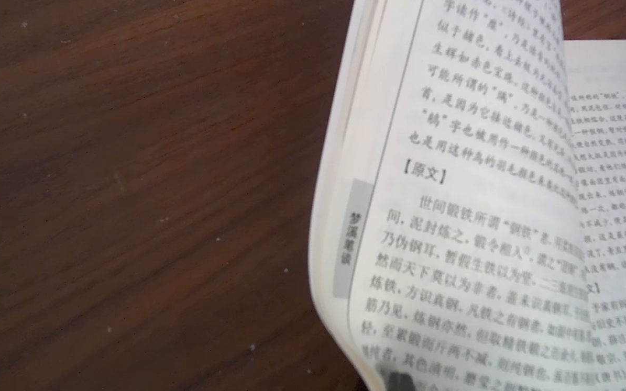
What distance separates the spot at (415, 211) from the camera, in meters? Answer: 0.092 m
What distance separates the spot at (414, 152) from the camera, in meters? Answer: 0.092 m
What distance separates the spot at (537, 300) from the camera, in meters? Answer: 0.095 m
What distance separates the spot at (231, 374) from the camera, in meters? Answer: 0.144 m
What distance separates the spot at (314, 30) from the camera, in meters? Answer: 0.180 m
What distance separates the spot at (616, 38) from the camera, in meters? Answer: 0.160 m
